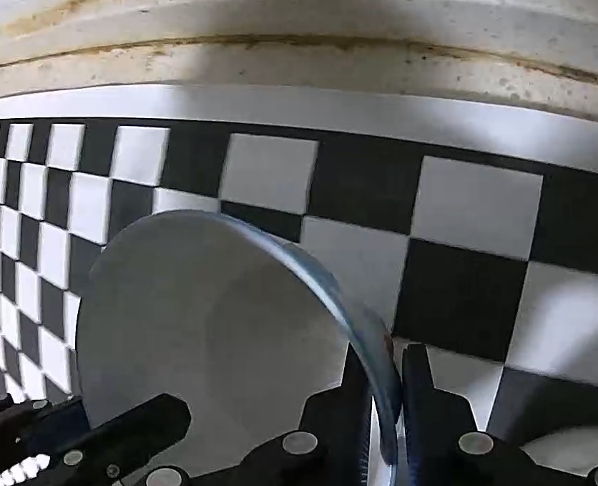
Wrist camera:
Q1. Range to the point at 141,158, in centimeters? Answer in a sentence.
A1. In this image, the depth of the point at 141,158 is roughly 20.3 cm.

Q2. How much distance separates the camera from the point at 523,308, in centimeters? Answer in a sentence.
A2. The camera sees the point at 523,308 at a depth of 12.3 cm.

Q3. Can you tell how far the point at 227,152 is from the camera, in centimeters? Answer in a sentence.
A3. Along the camera's viewing axis, the point at 227,152 is 17.6 cm out.

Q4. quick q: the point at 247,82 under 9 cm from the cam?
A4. no

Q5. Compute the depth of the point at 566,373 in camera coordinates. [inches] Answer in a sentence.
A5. The distance between the lens and the point at 566,373 is 4.6 in.

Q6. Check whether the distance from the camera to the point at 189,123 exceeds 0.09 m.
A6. yes

